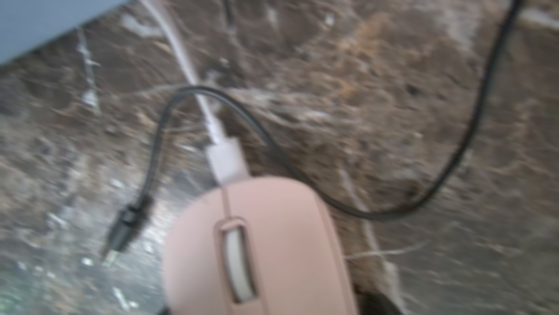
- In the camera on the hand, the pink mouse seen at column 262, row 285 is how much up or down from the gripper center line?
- 30 mm up
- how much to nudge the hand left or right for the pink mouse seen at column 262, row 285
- 5 mm left
